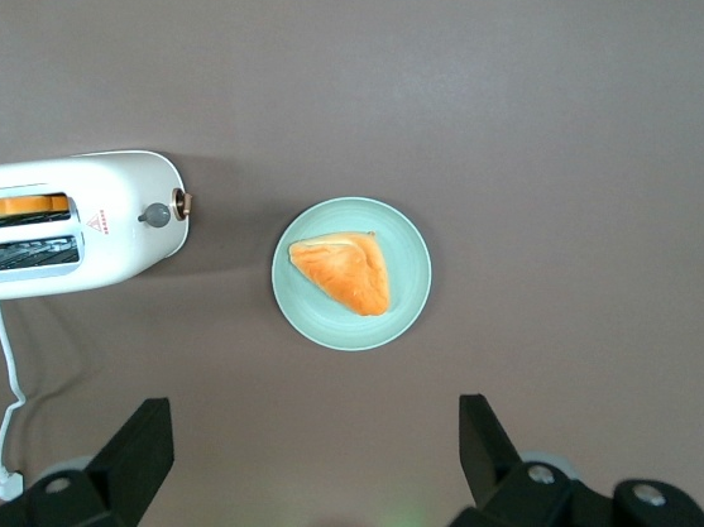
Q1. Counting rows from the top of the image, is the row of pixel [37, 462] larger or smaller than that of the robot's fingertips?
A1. The row number is larger for pixel [37, 462].

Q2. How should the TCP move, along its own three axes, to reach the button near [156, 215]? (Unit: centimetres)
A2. Travel 18.0 centimeters left, 2.2 centimeters up and 31.9 centimeters forward.

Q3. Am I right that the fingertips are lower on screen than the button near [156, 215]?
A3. Yes.

